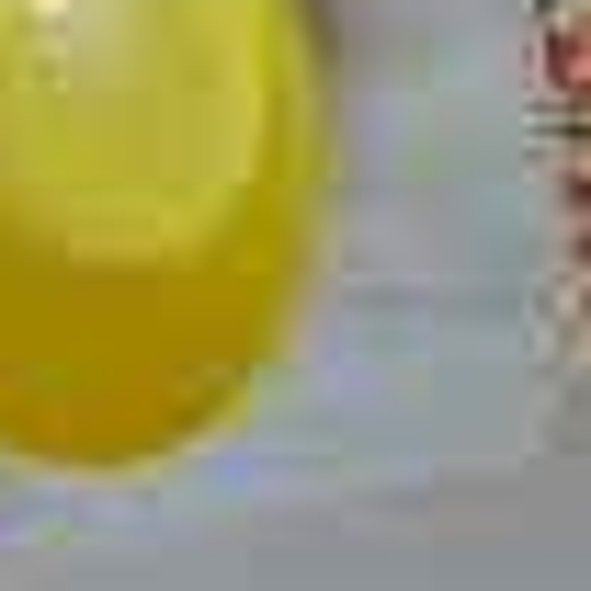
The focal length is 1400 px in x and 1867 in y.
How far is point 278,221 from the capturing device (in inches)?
14.04

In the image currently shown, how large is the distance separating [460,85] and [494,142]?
0.053 ft

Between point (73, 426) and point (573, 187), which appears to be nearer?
point (573, 187)

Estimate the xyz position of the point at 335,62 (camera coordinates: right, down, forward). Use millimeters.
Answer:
(10, -46, 366)

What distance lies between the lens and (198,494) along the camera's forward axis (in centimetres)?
42.0

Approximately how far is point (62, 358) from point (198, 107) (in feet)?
0.207

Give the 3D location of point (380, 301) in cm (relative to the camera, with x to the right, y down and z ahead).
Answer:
(2.4, 0.1, 39.5)

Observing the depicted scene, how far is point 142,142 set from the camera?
372mm

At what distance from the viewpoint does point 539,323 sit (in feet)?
1.307

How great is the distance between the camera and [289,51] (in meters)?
0.339

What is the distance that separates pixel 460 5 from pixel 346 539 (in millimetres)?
133

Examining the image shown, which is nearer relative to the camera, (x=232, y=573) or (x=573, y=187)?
(x=573, y=187)

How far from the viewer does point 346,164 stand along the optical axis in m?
0.378

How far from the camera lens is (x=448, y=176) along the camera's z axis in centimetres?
37.9

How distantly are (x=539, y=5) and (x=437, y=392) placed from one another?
0.192 meters

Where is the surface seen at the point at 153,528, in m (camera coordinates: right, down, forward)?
(-0.043, 0.052, 0.424)

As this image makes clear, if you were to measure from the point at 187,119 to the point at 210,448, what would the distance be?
0.267ft

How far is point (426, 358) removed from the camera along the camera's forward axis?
1.320 ft

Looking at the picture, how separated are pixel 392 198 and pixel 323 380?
0.048m

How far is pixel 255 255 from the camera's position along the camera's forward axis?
365mm

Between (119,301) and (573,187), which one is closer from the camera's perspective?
(573,187)
